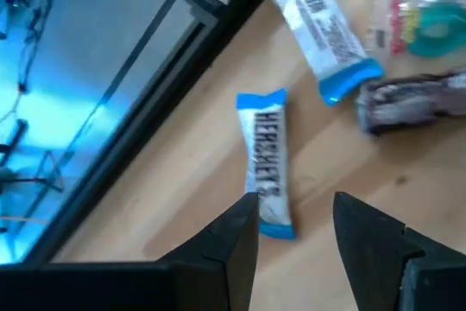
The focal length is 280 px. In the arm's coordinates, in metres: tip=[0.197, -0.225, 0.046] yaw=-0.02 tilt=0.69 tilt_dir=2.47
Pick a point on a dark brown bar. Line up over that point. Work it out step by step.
Dark brown bar: pixel (458, 91)
Spot straight below the gripper: (349, 192)
Gap right in the picture ≈ 0.053 m
Gap up in the picture ≈ 0.048 m
Picture right, in the arm's axes = (cos(yaw), sin(yaw)) = (cos(-0.02), sin(-0.02)) = (1.000, -0.020)
Picture up, in the arm's axes = (-sin(yaw), cos(yaw)) = (0.020, 1.000)
Move = gap right × picture right + gap up × picture up = 0.053 × (1.000, -0.020) + 0.048 × (0.020, 1.000) = (0.054, 0.047) m
Target = tip + move = (0.197, -0.225) + (0.054, 0.047) = (0.251, -0.178) m
Distance to move = √(0.054² + 0.047²) = 0.072 m
Lined up before moving (within 0.02 m)? 0.072 ≥ 0.02, so no
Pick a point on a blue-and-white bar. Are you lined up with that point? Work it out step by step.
Blue-and-white bar: pixel (268, 165)
Spot straight below the gripper: (349, 192)
Gap right in the picture ≈ -0.044 m
Gap up in the picture ≈ 0.015 m
Picture right, in the arm's axes = (cos(yaw), sin(yaw)) = (cos(-0.02), sin(-0.02)) = (1.000, -0.020)
Picture up, in the arm's axes = (-sin(yaw), cos(yaw)) = (0.020, 1.000)
Move = gap right × picture right + gap up × picture up = -0.044 × (1.000, -0.020) + 0.015 × (0.020, 1.000) = (-0.044, 0.016) m
Target = tip + move = (0.197, -0.225) + (-0.044, 0.016) = (0.153, -0.209) m
Distance to move = √((-0.044)² + 0.016²) = 0.047 m
Lined up (within 0.02 m)? 0.047 ≥ 0.02, so no
